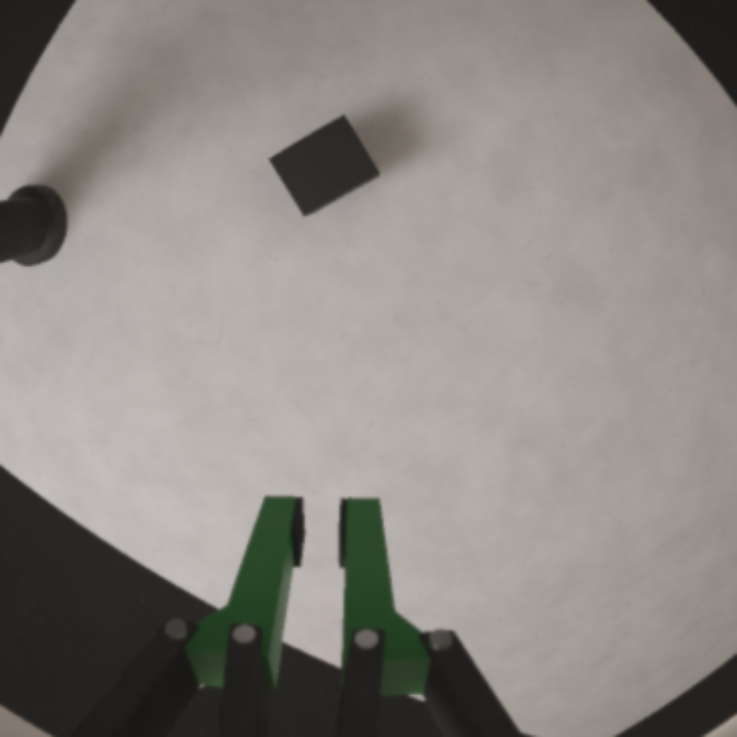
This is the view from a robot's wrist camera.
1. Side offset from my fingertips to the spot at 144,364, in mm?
left by 224 mm
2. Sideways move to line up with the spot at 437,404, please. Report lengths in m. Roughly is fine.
right by 0.09 m
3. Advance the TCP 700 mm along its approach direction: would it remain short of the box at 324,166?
no
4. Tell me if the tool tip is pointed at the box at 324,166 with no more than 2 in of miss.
no
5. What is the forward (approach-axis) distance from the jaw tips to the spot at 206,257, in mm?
about 345 mm
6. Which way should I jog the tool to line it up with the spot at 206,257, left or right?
left
